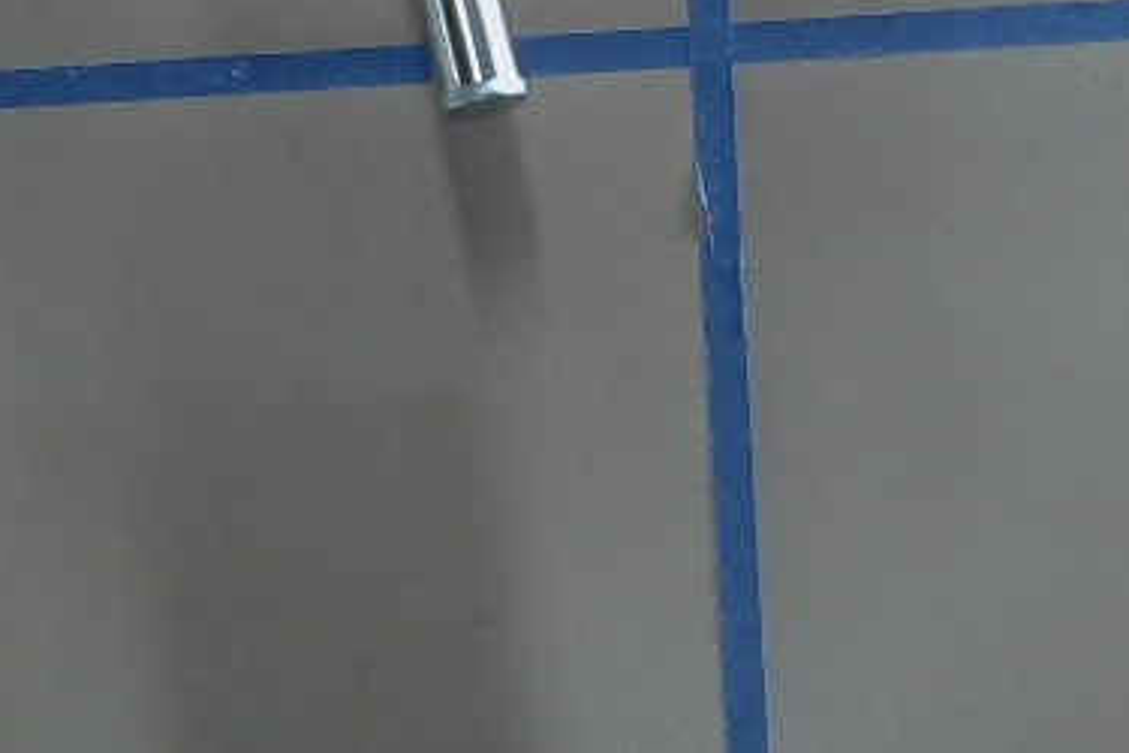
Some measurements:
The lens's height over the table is 34.3 cm.
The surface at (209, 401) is 0.0 cm above the table.
